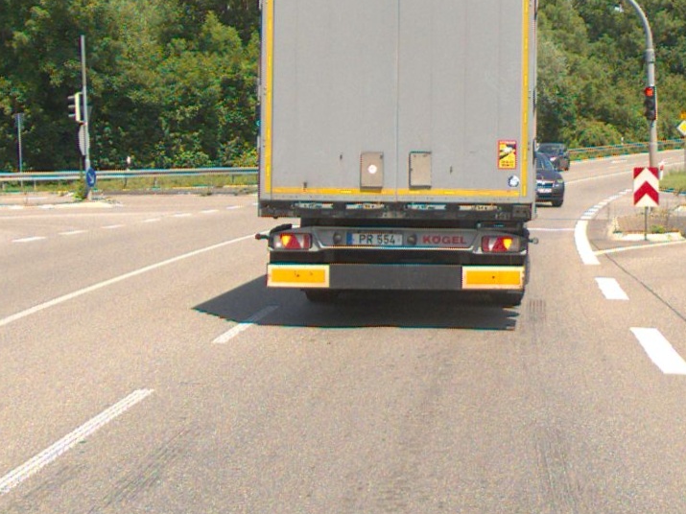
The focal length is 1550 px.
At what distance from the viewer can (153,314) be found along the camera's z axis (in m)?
15.8

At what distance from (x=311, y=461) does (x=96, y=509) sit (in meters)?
1.43

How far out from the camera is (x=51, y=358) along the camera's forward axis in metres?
12.3

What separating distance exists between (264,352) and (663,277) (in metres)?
9.50

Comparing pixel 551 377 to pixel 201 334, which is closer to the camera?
pixel 551 377

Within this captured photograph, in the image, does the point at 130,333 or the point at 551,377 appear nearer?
the point at 551,377

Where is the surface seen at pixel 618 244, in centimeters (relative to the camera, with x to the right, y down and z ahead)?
(509, -21, 2840)

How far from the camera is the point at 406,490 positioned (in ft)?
24.5

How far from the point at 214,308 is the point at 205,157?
56610 millimetres

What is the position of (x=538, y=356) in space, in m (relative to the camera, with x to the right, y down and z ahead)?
(1.72, 0.83, 13.59)

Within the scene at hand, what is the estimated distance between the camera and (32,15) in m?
68.8

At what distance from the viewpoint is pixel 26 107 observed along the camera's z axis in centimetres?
6658

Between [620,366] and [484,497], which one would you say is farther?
[620,366]

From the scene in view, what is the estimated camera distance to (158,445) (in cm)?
871

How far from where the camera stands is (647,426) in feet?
30.0

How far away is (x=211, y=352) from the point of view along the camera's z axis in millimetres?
12593

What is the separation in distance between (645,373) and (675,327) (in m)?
3.25

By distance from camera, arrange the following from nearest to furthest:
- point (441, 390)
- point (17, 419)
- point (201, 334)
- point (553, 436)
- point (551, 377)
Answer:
1. point (553, 436)
2. point (17, 419)
3. point (441, 390)
4. point (551, 377)
5. point (201, 334)

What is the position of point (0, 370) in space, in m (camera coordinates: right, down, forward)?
(-2.47, 0.78, 11.52)

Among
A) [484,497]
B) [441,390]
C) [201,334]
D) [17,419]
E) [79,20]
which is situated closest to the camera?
[484,497]

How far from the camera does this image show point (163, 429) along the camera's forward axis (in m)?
9.20

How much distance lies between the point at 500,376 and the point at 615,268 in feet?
39.2

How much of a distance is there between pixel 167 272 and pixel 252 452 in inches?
515
